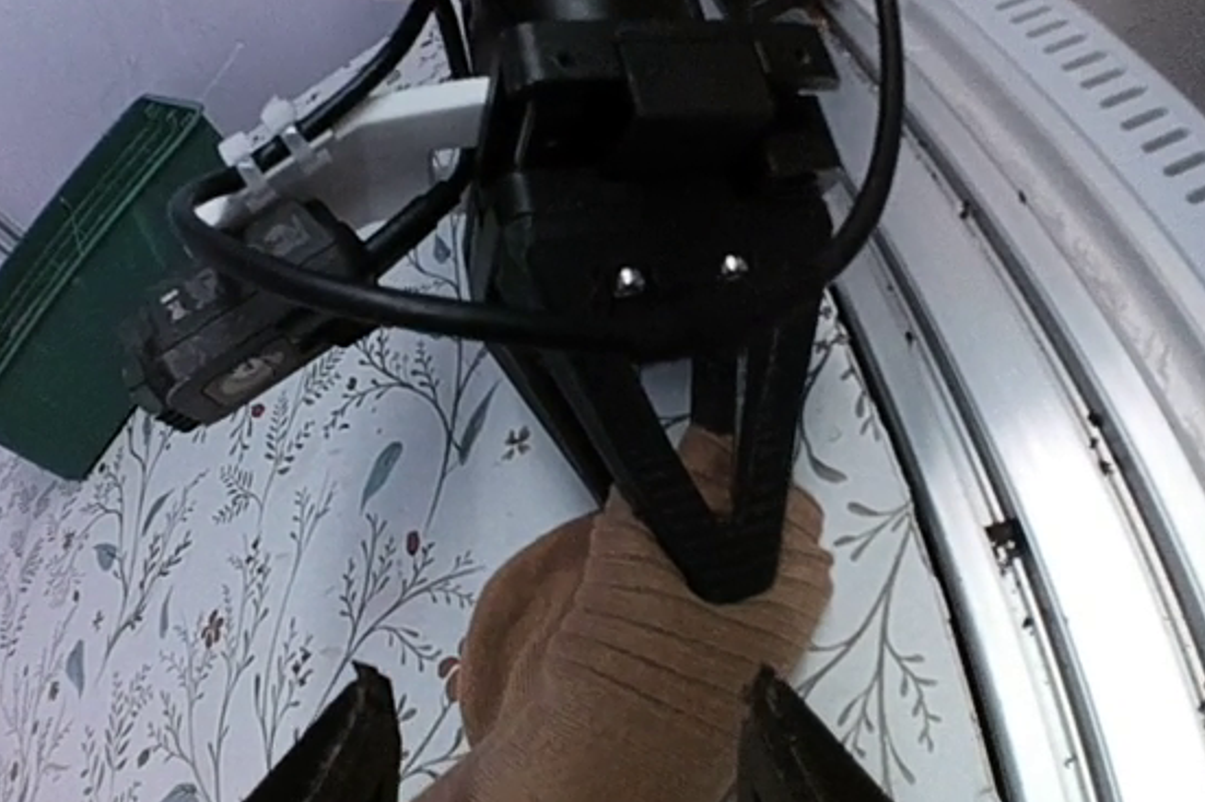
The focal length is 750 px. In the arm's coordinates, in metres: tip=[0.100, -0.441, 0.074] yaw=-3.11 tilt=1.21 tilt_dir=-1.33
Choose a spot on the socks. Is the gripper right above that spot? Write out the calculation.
Socks: pixel (615, 698)
Where the gripper would land: (657, 746)
Error right in the image ≈ -0.006 m
Error up in the image ≈ 0.009 m
Image right, in the arm's axes = (cos(yaw), sin(yaw)) = (cos(-3.11), sin(-3.11)) = (-1.000, -0.032)
Image up, in the arm's axes = (-sin(yaw), cos(yaw)) = (0.032, -1.000)
Move = error right × image right + error up × image up = -0.006 × (-1.000, -0.032) + 0.009 × (0.032, -1.000) = (0.006, -0.009) m
Goal = tip + move = (0.100, -0.441) + (0.006, -0.009) = (0.106, -0.450) m
Length of the move = √(0.006² + (-0.009)²) = 0.011 m
Lined up (within 0.02 m)? 0.011 < 0.02, so yes
